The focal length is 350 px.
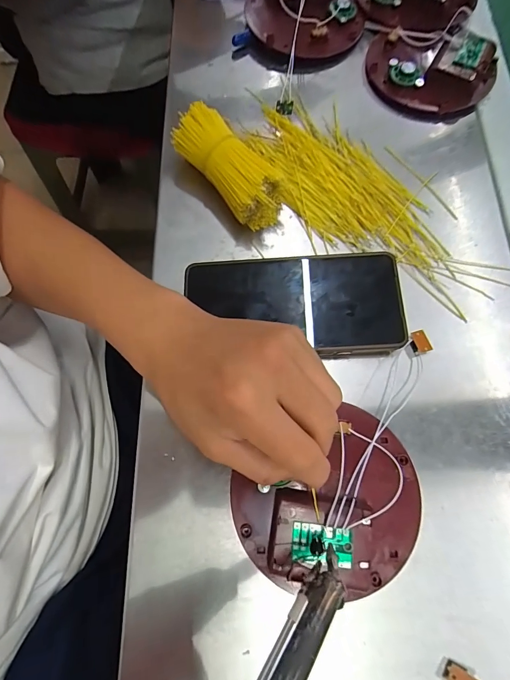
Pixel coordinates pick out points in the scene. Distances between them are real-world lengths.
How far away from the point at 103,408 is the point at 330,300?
245 mm

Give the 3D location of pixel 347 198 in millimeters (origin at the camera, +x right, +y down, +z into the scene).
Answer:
(77, -119, 294)

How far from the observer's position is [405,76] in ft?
1.056

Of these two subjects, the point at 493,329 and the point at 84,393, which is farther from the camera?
the point at 84,393

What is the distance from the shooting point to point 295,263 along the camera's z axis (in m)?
0.270

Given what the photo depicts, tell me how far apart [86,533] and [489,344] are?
1.225 feet

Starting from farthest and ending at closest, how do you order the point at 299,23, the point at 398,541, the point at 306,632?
1. the point at 299,23
2. the point at 398,541
3. the point at 306,632

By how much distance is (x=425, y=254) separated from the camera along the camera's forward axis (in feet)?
0.935

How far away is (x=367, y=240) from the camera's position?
0.287 meters

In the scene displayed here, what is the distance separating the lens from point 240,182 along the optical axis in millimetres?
270

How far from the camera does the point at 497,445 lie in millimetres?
247

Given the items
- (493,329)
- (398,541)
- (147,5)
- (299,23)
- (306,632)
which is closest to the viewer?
(306,632)

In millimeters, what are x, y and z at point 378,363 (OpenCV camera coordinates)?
(97, 19, 273)

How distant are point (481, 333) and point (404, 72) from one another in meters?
0.248

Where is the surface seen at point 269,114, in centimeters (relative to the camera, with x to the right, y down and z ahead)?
(1.3, -20.8, 32.4)

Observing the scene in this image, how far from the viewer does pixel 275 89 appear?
14.21 inches

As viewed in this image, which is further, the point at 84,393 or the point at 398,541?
the point at 84,393

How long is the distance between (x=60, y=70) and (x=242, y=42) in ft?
1.263

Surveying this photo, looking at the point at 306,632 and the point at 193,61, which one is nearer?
the point at 306,632

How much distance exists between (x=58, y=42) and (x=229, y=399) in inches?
25.79

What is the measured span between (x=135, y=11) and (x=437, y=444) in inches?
26.49

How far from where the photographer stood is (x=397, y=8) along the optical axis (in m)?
0.347

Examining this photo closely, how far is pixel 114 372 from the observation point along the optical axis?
0.363 meters
